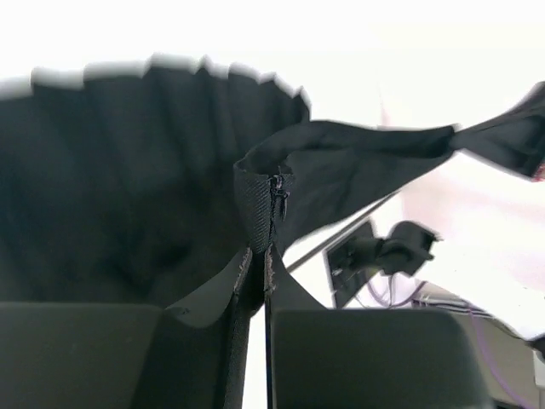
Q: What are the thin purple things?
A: Cables
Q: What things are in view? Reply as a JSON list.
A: ["black fabric with a zipper", "dark gripper jaws", "white surface", "black equipment", "purple cables"]
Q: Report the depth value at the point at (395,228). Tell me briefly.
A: From the viewpoint of this photo, the point at (395,228) is 590 millimetres away.
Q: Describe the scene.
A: A dark gripper at the bottom of the view is pinching a piece of black fabric by a part with a zipper. The fabric spreads out to the left over a white surface, and another part of it stretches toward the upper right. Black equipment and thin purple cables are visible at the lower right.
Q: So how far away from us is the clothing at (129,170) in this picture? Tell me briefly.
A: The camera is separated from the clothing at (129,170) by 300 millimetres.
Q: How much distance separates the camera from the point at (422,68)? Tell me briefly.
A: From the viewpoint of this photo, the point at (422,68) is 744 millimetres away.
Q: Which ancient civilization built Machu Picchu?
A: The Inca civilization built Machu Picchu in the 15th century.
